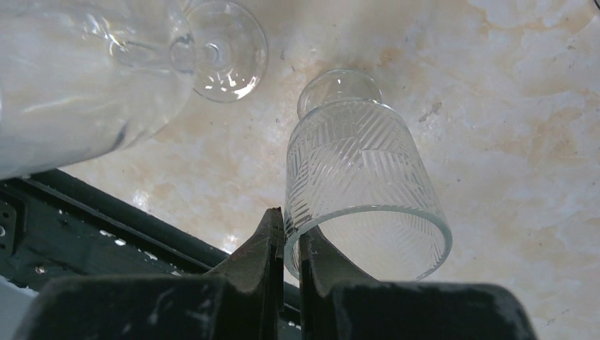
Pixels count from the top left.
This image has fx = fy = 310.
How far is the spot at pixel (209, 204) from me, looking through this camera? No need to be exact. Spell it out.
twenty-seven centimetres
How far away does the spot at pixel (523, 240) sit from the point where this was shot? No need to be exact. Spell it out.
twenty-four centimetres
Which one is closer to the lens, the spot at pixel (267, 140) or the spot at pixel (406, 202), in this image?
the spot at pixel (406, 202)
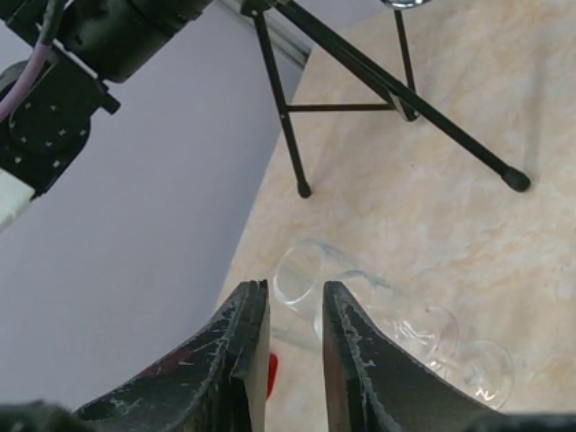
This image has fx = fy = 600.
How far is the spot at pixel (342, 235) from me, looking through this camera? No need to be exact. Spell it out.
seventy-six centimetres
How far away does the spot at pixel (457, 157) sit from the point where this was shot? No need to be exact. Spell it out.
sixty-six centimetres
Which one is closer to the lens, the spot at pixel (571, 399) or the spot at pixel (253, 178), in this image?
the spot at pixel (571, 399)
